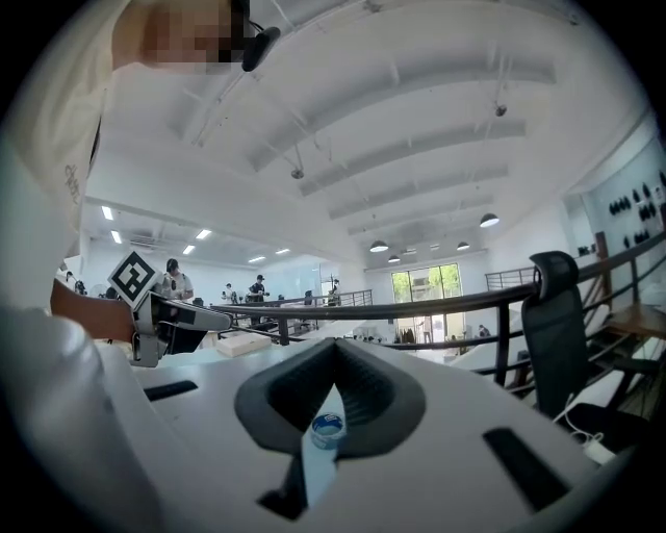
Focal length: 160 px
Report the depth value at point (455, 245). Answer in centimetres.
535.5
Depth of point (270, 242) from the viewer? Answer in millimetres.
3160
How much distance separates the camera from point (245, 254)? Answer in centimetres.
541.7
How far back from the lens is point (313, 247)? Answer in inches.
167.2
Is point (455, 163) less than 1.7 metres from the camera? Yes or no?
no
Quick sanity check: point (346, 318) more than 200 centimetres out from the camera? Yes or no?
no
